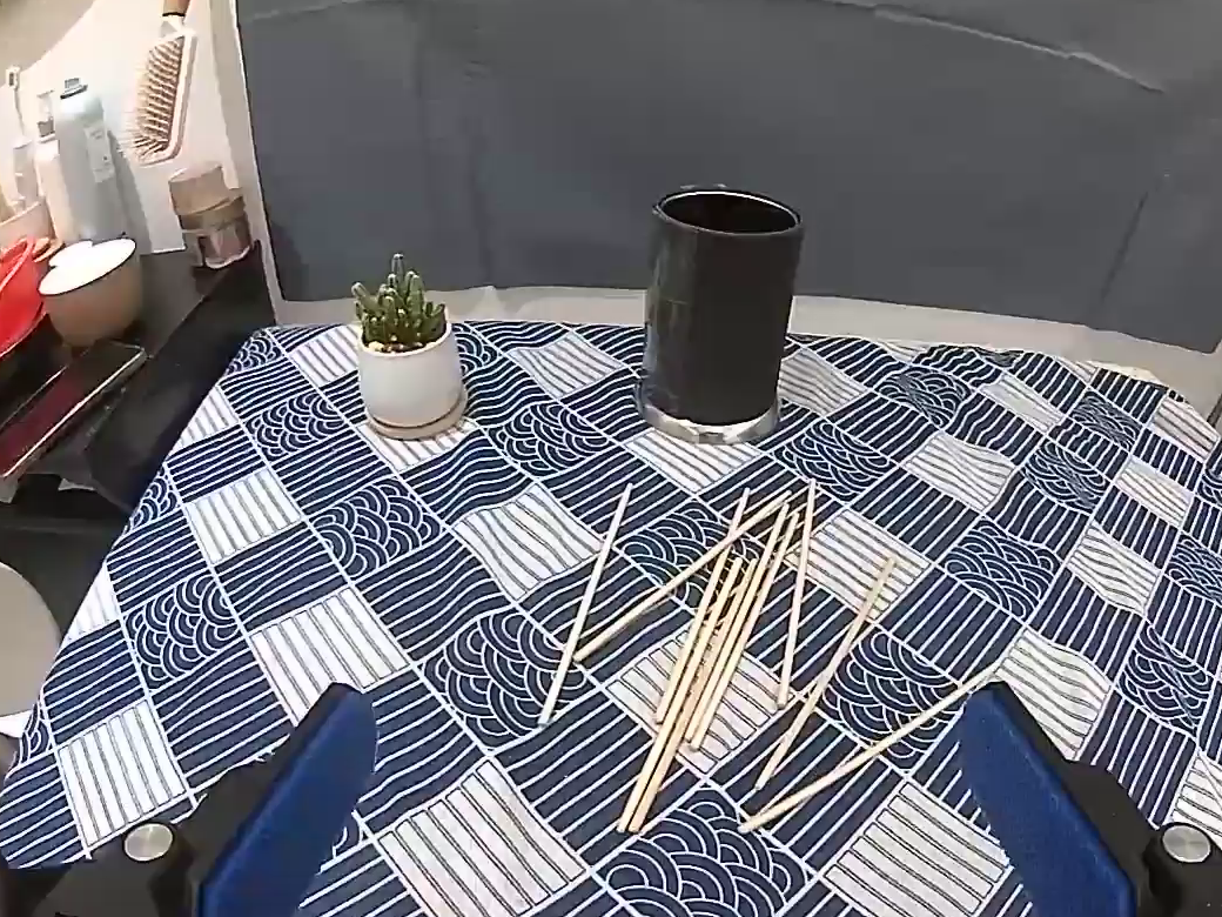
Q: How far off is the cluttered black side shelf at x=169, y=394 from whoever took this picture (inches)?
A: The camera is 19.6 inches from the cluttered black side shelf at x=169, y=394.
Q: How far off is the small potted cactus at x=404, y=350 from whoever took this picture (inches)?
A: The camera is 19.0 inches from the small potted cactus at x=404, y=350.
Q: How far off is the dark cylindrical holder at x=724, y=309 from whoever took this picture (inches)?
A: The camera is 18.6 inches from the dark cylindrical holder at x=724, y=309.
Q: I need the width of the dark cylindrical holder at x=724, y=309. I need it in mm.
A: 102 millimetres or so.
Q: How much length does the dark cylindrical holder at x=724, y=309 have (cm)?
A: around 19.3 centimetres
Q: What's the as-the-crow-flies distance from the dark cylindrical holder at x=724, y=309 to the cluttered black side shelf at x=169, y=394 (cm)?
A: Around 45.3 centimetres, point to point.
